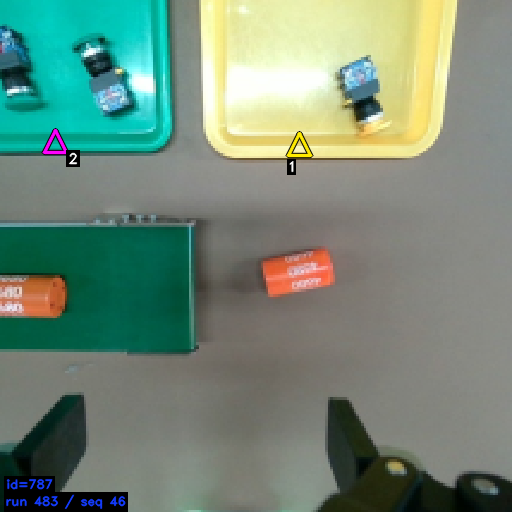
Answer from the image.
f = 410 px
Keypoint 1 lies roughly 36.9 cm from the fingertips.
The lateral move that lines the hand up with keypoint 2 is 19.5 cm to the left.
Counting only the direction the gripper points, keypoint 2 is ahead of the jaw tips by 32.9 cm.
